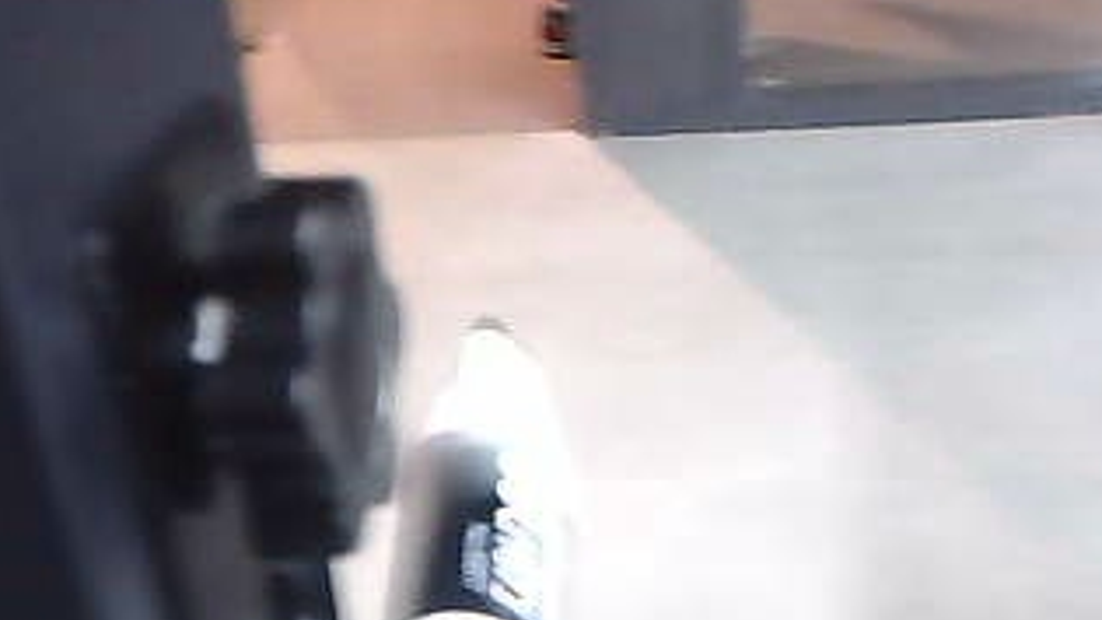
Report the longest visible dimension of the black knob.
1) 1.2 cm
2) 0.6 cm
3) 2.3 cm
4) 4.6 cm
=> 3)
